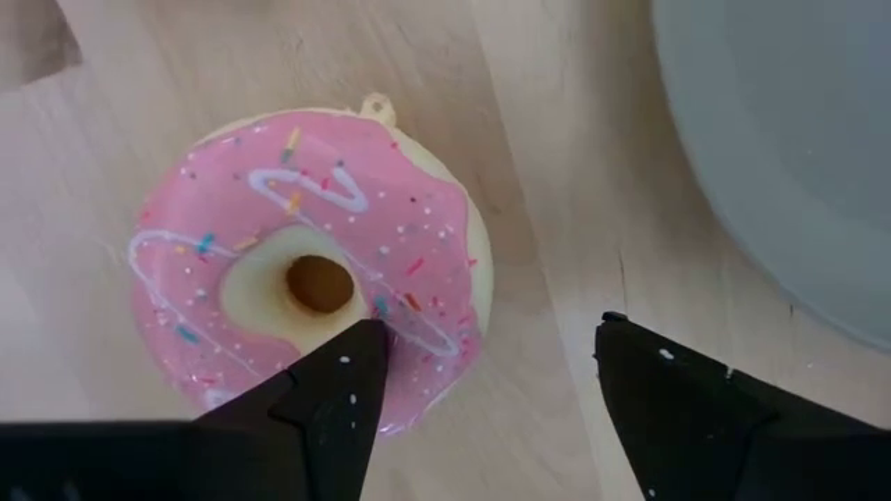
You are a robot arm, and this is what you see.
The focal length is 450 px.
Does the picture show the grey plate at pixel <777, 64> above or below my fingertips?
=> In the picture, the grey plate at pixel <777, 64> is above the fingertips.
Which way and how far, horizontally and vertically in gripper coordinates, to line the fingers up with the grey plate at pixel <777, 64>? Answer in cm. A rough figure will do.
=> Move 6 centimeters right and 6 centimeters up.
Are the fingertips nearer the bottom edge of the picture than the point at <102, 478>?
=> No.
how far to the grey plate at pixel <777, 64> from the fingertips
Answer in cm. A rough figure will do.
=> roughly 9 centimeters
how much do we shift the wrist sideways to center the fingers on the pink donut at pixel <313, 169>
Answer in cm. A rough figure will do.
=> Roughly 4 centimeters left.
